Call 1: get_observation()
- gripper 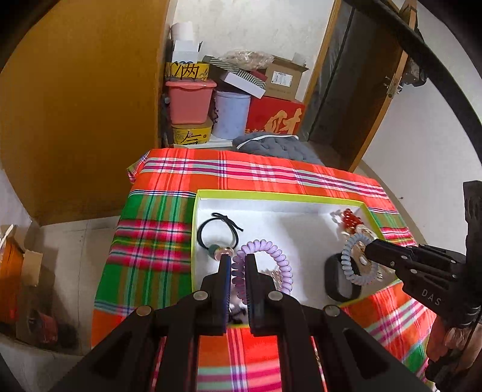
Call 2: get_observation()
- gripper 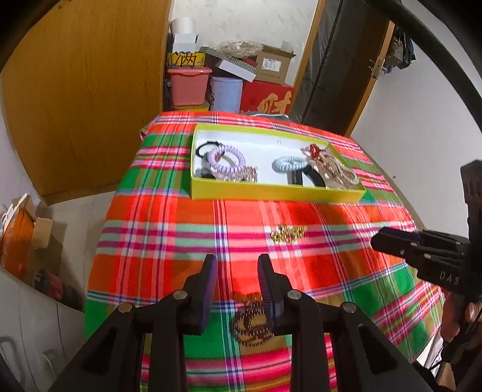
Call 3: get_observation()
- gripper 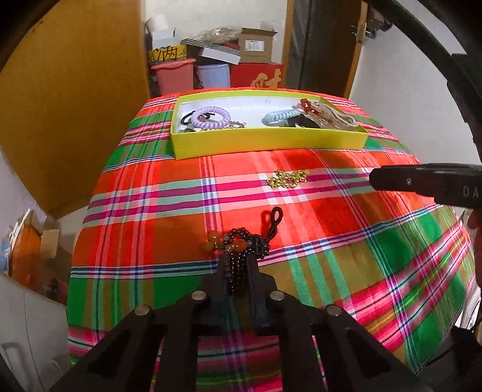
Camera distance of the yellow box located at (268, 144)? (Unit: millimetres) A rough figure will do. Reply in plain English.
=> Somewhere near 208 millimetres.
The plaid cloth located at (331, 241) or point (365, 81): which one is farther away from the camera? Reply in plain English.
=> Point (365, 81) is farther.
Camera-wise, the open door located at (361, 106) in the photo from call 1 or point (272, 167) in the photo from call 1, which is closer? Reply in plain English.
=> Should be point (272, 167) in the photo from call 1.
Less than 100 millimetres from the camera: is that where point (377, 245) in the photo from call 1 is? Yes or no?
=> no
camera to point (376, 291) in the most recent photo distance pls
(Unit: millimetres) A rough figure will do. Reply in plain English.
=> About 111 millimetres.
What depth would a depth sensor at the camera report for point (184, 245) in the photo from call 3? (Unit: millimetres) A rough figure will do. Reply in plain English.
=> Maybe 137 millimetres.
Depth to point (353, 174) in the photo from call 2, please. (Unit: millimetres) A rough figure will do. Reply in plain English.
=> Roughly 272 millimetres.
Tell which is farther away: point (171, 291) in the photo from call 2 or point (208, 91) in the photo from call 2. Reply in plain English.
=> It would be point (208, 91) in the photo from call 2.
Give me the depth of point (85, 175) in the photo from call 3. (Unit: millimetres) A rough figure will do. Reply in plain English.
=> It's 637 millimetres away.
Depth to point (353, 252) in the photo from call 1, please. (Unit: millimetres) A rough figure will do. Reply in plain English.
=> Close to 221 millimetres.
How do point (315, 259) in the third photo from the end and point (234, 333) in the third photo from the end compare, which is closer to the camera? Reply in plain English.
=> That would be point (234, 333) in the third photo from the end.
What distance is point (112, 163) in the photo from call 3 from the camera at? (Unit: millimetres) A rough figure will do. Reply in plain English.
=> About 200 millimetres from the camera.
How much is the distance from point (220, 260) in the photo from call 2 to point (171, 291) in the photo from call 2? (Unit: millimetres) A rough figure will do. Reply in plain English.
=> That's roughly 59 millimetres.
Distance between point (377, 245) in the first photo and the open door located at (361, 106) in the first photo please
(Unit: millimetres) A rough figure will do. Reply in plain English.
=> About 1962 millimetres apart.
